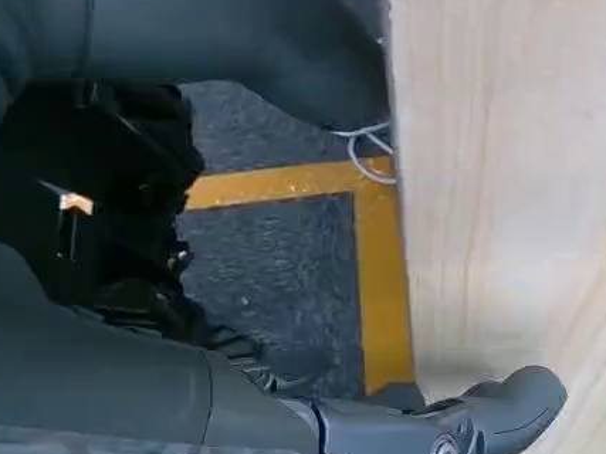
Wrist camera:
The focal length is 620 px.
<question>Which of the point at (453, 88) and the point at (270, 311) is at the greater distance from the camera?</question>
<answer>point at (270, 311)</answer>
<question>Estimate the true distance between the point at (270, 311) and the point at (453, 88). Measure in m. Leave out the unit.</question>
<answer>0.731</answer>
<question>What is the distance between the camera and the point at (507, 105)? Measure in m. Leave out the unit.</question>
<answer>0.101</answer>
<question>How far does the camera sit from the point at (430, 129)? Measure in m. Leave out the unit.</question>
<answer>0.107</answer>
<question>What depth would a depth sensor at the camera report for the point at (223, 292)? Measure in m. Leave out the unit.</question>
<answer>0.839</answer>
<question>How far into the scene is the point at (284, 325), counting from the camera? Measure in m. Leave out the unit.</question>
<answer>0.803</answer>
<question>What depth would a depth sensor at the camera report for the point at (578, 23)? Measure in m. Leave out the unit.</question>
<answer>0.088</answer>
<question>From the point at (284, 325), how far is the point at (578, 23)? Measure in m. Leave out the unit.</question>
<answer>0.735</answer>
